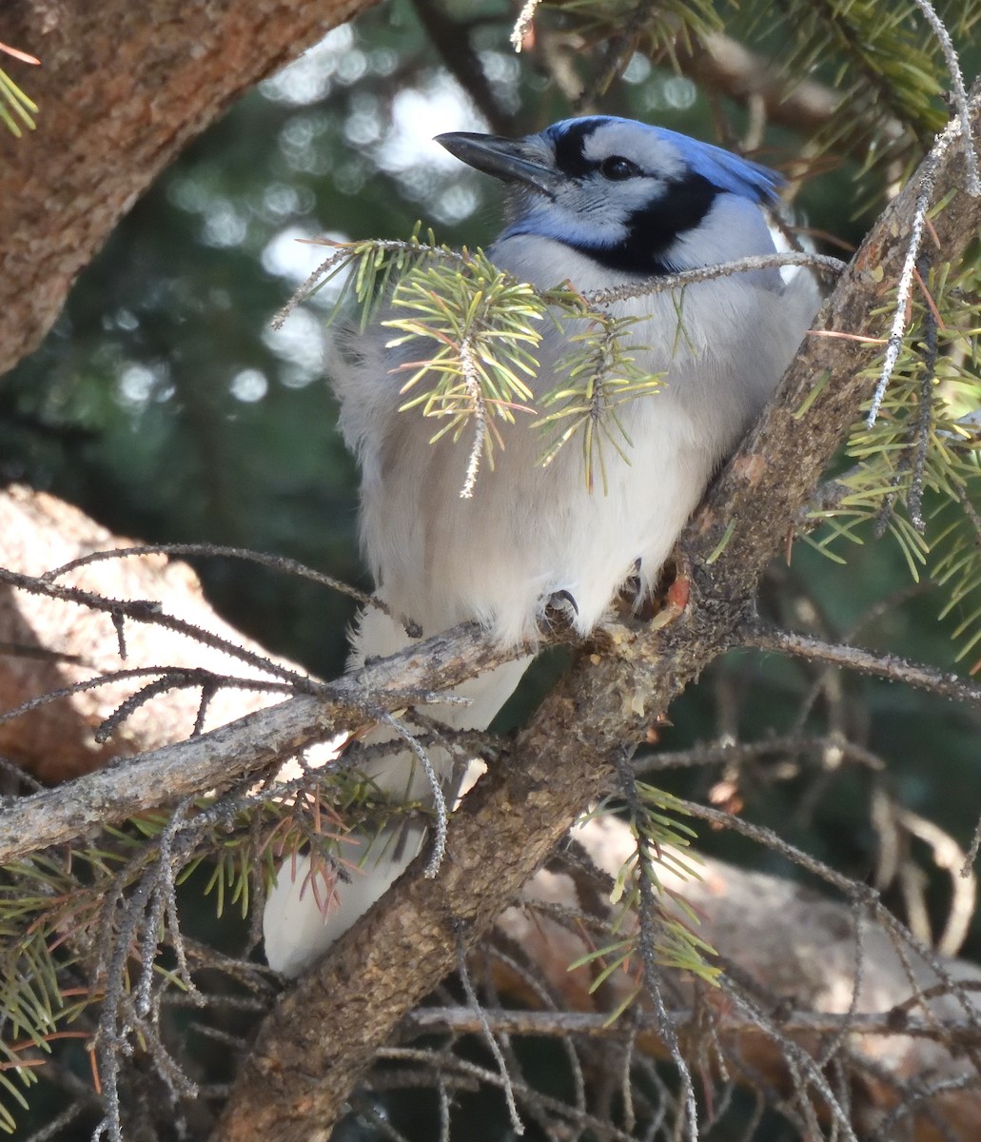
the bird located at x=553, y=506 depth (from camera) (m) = 0.564
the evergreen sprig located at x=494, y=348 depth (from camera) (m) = 0.465
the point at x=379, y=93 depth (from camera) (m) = 0.833
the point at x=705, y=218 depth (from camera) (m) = 0.633
